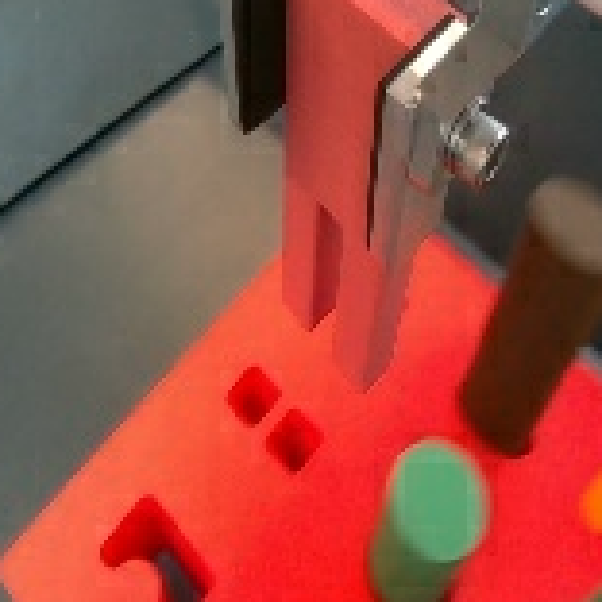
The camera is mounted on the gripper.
<question>Estimate the camera's range to pixel [492, 353]. Report lengths in cm.</question>
<answer>24</answer>
<question>Need depth of pixel [218, 90] from the camera. Report lengths in cm.</question>
<answer>44</answer>
<question>Determine whether pixel [437, 534] or pixel [302, 167] is closer to the camera.</question>
<answer>pixel [302, 167]</answer>
<question>Pixel [32, 183] closer than pixel [52, 468]?</question>
<answer>no</answer>
<question>What is the distance between pixel [437, 534] and pixel [372, 461], measured point to point, in cm?</question>
<answer>7</answer>
<question>i need the depth for pixel [372, 461]
Report lengths in cm.</question>
<answer>27</answer>
